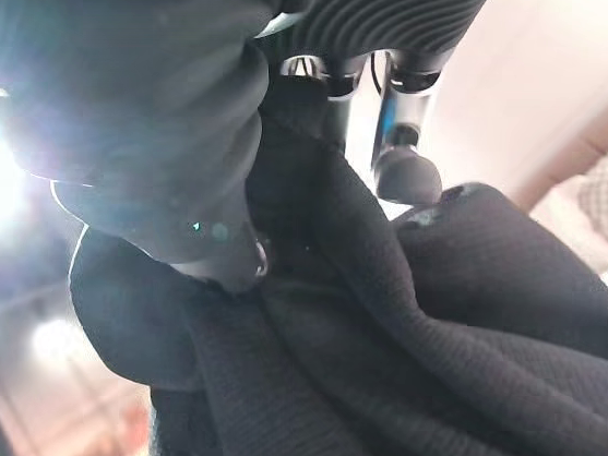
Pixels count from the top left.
How long would a straight line from pixel (291, 40) to pixel (324, 26) be? Measure in centimeters. Number only. 0.9
Is the distance from the camera to pixel (525, 224) smaller than the distance from the camera to pixel (102, 213)? No
How long would a straight line from pixel (388, 28) to pixel (203, 76) be? Measure in centimeters. Number only. 5.1
Quick one: depth of pixel (291, 40)? Measure in centimeters. Number only. 8.3
depth of pixel (526, 406)
Measure in centimeters. Number only. 5.9
Distance from camera to pixel (324, 26) minus distance to pixel (203, 76): what is it? Measure in centimeters. Number only. 3.2
Camera-to-pixel (388, 28) range? Measure in centimeters. Number only. 7.8
How far apart are pixel (525, 224) and pixel (526, 406) in real space, point to point? Measure in centimeters. Number only. 5.0
